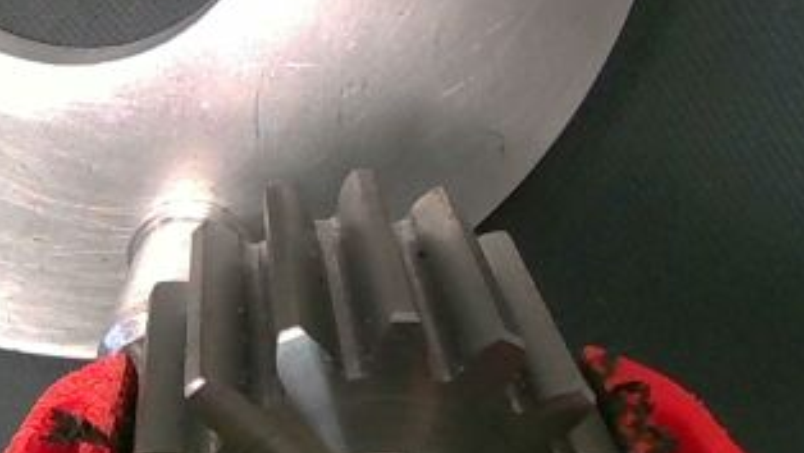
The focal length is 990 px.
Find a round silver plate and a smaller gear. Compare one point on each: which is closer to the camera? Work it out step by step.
Round silver plate: pixel (421, 16), depth ≈ 12.3 cm
Smaller gear: pixel (369, 438), depth ≈ 7.9 cm
Comparison: 7.9 < 12.3
Closer to the camera: smaller gear
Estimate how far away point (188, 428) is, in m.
0.080
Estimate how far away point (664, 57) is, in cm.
12.9
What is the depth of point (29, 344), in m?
0.142
